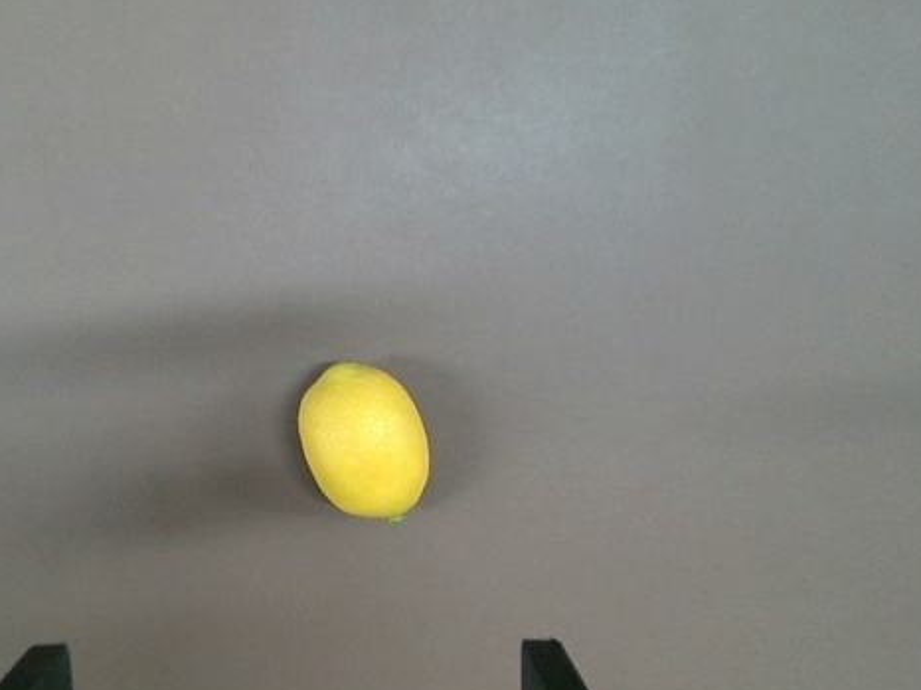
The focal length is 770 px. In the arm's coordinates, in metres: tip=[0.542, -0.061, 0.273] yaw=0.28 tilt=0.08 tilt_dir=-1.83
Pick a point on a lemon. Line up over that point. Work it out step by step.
Lemon: pixel (364, 439)
Spot straight below the gripper: (341, 406)
Offset right in the image ≈ 0.012 m
Offset up in the image ≈ -0.016 m
Image right, in the arm's axes = (cos(yaw), sin(yaw)) = (cos(0.28), sin(0.28)) = (0.961, 0.276)
Image up, in the arm's axes = (-sin(yaw), cos(yaw)) = (-0.276, 0.961)
Move = offset right × image right + offset up × image up = 0.012 × (0.961, 0.276) + (-0.016) × (-0.276, 0.961) = (0.016, -0.012) m
New position = tip + move = (0.542, -0.061) + (0.016, -0.012) = (0.558, -0.073) m
Distance to move = √(0.016² + (-0.012)²) = 0.02000 m
Lined up to begin with (within 0.02 m)? 0.02000 ≥ 0.02, so no
